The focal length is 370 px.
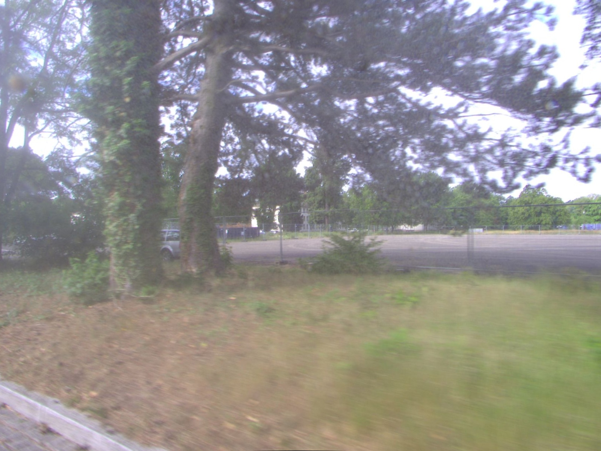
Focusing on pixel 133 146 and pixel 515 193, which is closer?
pixel 133 146

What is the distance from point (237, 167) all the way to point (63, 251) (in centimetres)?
710

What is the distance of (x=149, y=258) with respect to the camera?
238 inches

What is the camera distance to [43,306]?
18.3ft

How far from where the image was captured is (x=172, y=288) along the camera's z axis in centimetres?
618

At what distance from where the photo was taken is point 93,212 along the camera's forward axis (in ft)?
45.0

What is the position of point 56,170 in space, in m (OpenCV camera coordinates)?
(-7.98, -1.73, 12.02)

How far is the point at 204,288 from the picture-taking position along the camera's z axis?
6.40 metres

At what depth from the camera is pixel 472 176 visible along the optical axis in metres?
8.69

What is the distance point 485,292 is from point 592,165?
151 inches

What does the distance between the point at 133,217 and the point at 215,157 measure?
346 centimetres

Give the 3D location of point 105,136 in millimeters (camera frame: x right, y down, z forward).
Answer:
(-3048, -1335, 5762)

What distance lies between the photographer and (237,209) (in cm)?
1601

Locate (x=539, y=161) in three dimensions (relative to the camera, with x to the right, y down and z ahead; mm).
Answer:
(5277, -1359, 8230)

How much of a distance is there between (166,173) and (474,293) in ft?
18.9

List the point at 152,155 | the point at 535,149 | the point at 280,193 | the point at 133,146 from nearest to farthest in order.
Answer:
the point at 133,146 → the point at 152,155 → the point at 535,149 → the point at 280,193

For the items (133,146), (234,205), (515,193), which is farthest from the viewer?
(234,205)

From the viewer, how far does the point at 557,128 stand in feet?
22.7

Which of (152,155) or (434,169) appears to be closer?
(152,155)

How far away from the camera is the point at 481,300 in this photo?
5.76m

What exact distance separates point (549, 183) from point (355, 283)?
194 inches

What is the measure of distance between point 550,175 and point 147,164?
28.2ft

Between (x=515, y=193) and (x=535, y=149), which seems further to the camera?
(x=515, y=193)
